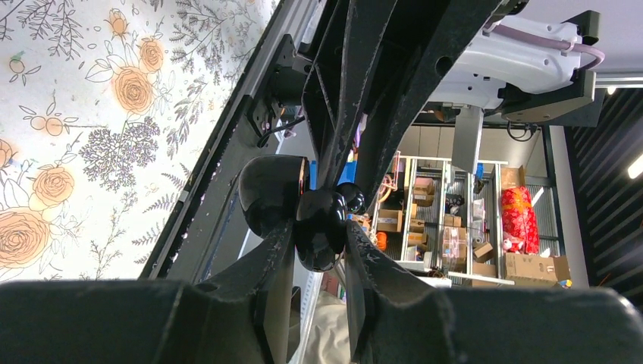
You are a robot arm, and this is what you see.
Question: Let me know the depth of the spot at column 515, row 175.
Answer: about 4.089 m

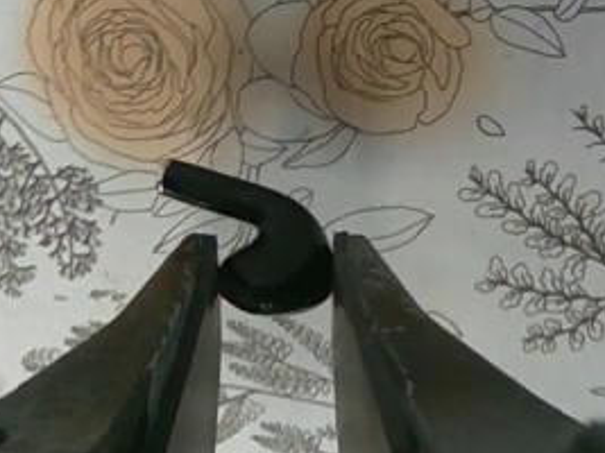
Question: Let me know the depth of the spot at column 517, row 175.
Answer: about 0.156 m

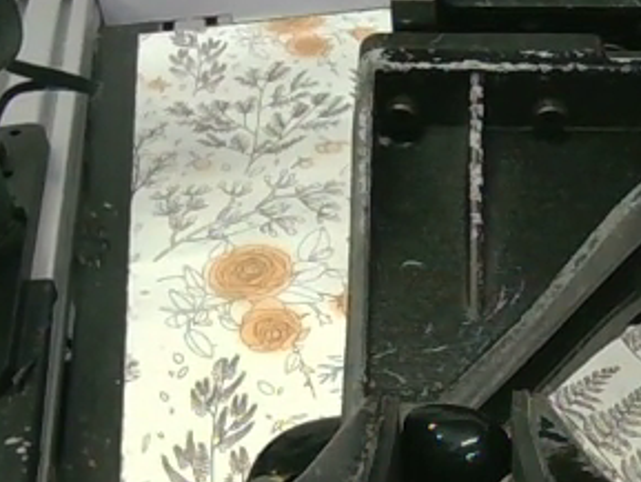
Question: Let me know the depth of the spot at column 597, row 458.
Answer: about 0.343 m

